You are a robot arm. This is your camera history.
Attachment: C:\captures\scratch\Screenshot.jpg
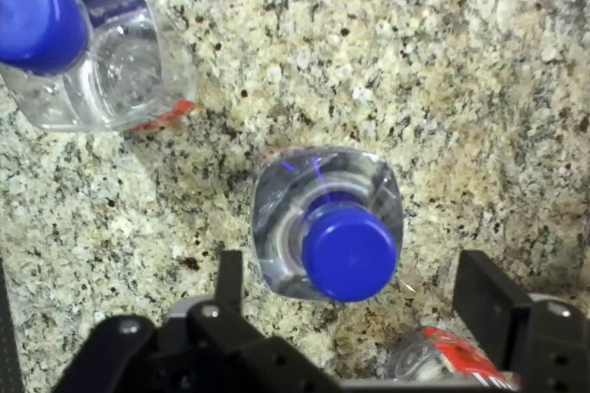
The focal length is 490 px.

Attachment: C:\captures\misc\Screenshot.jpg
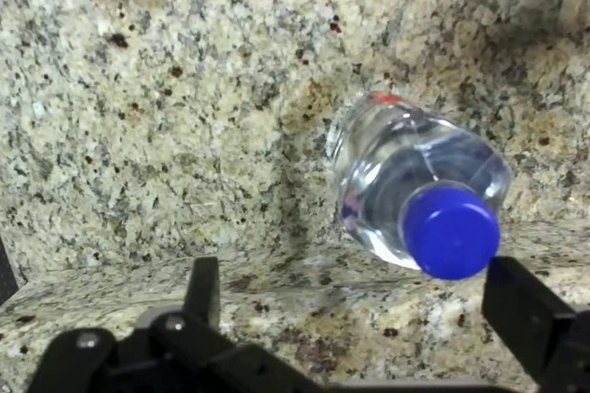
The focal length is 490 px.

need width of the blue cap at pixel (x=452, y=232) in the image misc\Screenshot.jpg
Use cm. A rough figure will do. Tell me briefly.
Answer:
Looks like 3 cm.
